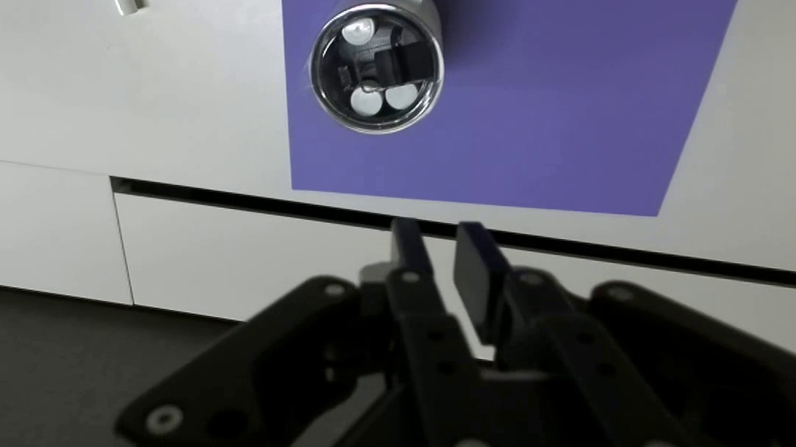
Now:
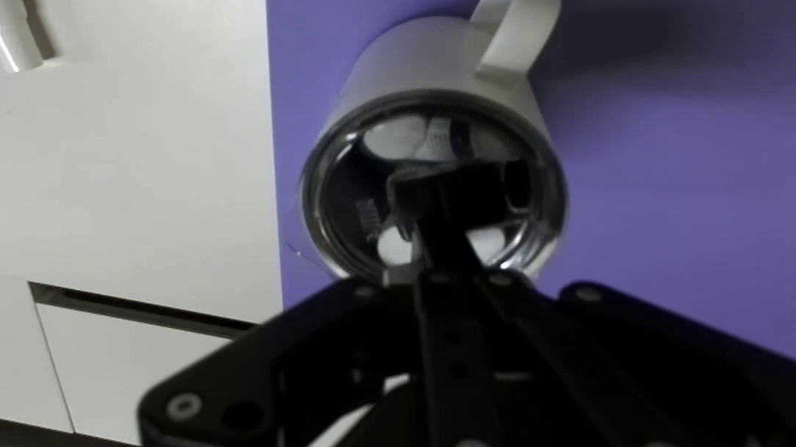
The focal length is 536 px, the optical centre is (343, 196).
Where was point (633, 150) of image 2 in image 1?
[506, 56]
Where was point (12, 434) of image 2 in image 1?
[84, 308]
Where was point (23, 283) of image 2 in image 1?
[106, 177]
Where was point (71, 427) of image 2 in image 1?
[131, 300]
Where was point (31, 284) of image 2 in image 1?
[111, 178]
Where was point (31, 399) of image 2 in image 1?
[102, 276]
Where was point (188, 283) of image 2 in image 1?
[225, 169]
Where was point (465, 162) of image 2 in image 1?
[396, 45]
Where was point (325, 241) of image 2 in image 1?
[321, 95]
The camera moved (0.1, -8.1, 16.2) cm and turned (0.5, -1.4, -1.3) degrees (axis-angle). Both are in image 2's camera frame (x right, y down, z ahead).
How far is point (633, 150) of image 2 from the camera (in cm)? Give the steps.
In image 1: (506, 56)
Lens distortion: small
Without the rotation = (506, 56) rotated by (-0.5, 1.4, 1.3) degrees = (523, 64)
Shift in x = 523 - 633 = -110 px
Pixels from centre = 523 - 343 = 180 px
Depth = (focal length * move right - pixels from centre * move ahead) / shift = (536 * 0.1 - 180 * 16.2) / (-110) = (53.6 - 2916) / (-110) = -2862.4 / (-110) = 26.0 cm
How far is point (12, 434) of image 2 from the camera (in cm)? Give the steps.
In image 1: (84, 308)
Lens distortion: small
Without the rotation = (84, 308) rotated by (-0.5, 1.4, 1.3) degrees = (97, 306)
Shift in y = 306 - 434 = -128 px
Pixels from centre = 306 - 196 = 110 px
Depth = (focal length * move down - pixels from centre * move ahead) / shift = (536 * (-8.1) - 110 * 16.2) / (-128) = (-4341.6 - 1782) / (-128) = -6123.6 / (-128) = 47.8 cm
